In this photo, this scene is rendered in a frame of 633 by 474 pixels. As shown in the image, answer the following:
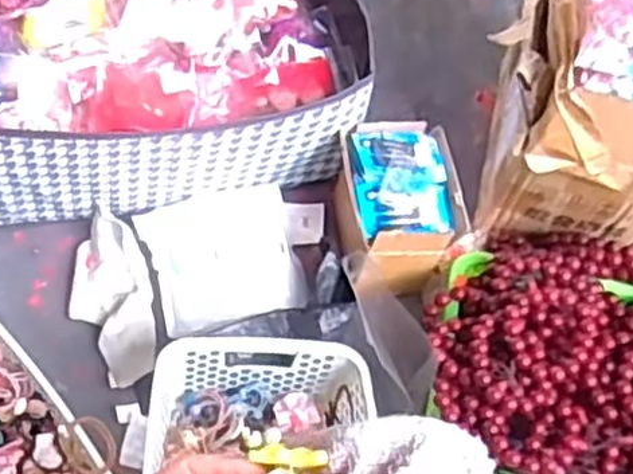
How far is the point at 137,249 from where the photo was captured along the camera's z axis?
0.90m

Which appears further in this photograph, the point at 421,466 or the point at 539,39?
the point at 539,39

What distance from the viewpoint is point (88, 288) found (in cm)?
88.3

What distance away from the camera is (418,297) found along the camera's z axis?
96.2 cm

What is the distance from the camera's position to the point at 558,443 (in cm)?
79.7

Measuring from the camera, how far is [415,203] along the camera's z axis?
2.890ft

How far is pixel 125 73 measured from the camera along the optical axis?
33.74 inches

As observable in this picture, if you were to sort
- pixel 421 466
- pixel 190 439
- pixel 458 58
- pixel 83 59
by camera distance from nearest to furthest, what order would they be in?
1. pixel 421 466
2. pixel 190 439
3. pixel 83 59
4. pixel 458 58

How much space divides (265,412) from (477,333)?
214 mm

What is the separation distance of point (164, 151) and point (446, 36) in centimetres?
53.0

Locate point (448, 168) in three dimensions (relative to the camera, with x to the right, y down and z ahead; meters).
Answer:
(0.130, -0.069, 0.908)

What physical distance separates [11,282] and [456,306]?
1.513 ft

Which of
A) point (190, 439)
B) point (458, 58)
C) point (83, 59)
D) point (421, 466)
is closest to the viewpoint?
point (421, 466)

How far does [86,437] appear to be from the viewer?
2.344ft

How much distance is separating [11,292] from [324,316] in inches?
13.17

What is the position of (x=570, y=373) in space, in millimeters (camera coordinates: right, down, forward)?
(221, 122, 811)

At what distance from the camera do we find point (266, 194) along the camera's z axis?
975mm

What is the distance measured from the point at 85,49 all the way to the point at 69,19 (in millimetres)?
51

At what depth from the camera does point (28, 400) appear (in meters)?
0.73

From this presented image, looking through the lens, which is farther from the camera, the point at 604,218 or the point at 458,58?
the point at 458,58

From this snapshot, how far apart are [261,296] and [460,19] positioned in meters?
0.54

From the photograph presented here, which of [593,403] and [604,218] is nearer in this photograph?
[593,403]

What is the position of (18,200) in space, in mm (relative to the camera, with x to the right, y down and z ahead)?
(-309, -38, 863)
